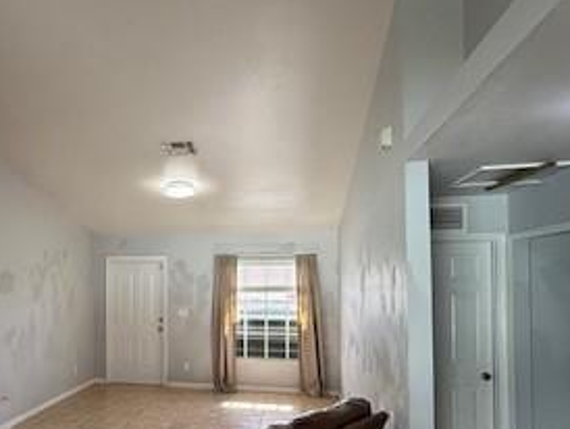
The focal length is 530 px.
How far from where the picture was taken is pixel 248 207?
659 centimetres

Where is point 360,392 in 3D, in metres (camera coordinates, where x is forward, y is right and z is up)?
(4.88, 0.61, -1.60)

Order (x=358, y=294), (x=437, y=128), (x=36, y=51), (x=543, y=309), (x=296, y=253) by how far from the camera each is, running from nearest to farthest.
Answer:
(x=437, y=128) < (x=36, y=51) < (x=543, y=309) < (x=358, y=294) < (x=296, y=253)

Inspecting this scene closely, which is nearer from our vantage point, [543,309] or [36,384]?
[543,309]

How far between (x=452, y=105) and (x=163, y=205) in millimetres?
4703

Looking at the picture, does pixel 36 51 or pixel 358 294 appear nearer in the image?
pixel 36 51

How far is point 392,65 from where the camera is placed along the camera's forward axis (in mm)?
3422

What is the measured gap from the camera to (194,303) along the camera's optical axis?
7490 millimetres

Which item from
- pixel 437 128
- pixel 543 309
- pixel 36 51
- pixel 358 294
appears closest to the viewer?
pixel 437 128

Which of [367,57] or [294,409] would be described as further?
[294,409]

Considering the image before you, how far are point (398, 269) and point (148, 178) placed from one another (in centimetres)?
325

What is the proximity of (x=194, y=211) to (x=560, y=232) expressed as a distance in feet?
13.2

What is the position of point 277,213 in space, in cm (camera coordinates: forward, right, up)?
(689, -17, -1)

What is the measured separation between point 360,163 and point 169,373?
4.29 metres

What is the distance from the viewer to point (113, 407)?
5.92 metres

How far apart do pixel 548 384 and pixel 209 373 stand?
446cm

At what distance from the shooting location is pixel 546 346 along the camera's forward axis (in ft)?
13.6

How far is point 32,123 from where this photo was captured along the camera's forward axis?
425 cm

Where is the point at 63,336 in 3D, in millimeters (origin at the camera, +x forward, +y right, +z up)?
(6317, -2870, -1581)

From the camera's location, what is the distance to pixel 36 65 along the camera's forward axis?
3.49 metres

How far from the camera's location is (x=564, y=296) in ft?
13.8

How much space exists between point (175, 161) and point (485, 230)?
8.76ft

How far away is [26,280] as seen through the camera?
531 cm
